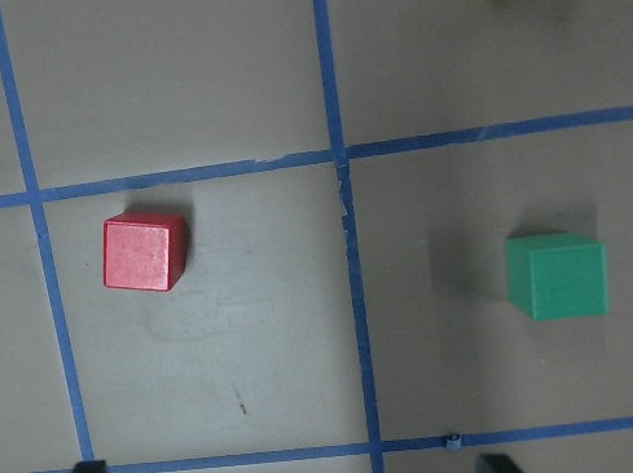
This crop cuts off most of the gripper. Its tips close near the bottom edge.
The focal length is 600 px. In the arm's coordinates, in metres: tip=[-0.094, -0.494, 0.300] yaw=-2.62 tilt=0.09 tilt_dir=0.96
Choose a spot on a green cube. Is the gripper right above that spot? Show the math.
Green cube: at (557, 272)
Where the gripper would land: (290, 269)
Offset right in the image ≈ 0.176 m
Offset up in the image ≈ 0.006 m
Image right, in the arm's axes = (cos(yaw), sin(yaw)) = (cos(-2.62), sin(-2.62)) = (-0.867, -0.498)
Image up, in the arm's axes = (-sin(yaw), cos(yaw)) = (0.498, -0.867)
Move = offset right · image right + offset up · image up = 0.176 · (-0.867, -0.498) + 0.006 · (0.498, -0.867) = (-0.150, -0.093) m
Goal = tip + move = (-0.094, -0.494) + (-0.150, -0.093) = (-0.244, -0.587) m
Length of the move = √((-0.150)² + (-0.093)²) = 0.176 m
Lined up (within 0.02 m)? 0.176 ≥ 0.02, so no
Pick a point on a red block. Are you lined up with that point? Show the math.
Red block: at (146, 246)
Where the gripper would land: (290, 269)
Offset right in the image ≈ -0.101 m
Offset up in the image ≈ 0.026 m
Image right, in the arm's axes = (cos(yaw), sin(yaw)) = (cos(-2.62), sin(-2.62)) = (-0.867, -0.498)
Image up, in the arm's axes = (-sin(yaw), cos(yaw)) = (0.498, -0.867)
Move = offset right · image right + offset up · image up = -0.101 · (-0.867, -0.498) + 0.026 · (0.498, -0.867) = (0.101, 0.028) m
Goal = tip + move = (-0.094, -0.494) + (0.101, 0.028) = (0.007, -0.466) m
Length of the move = √(0.101² + 0.028²) = 0.105 m
Lined up (within 0.02 m)? 0.105 ≥ 0.02, so no
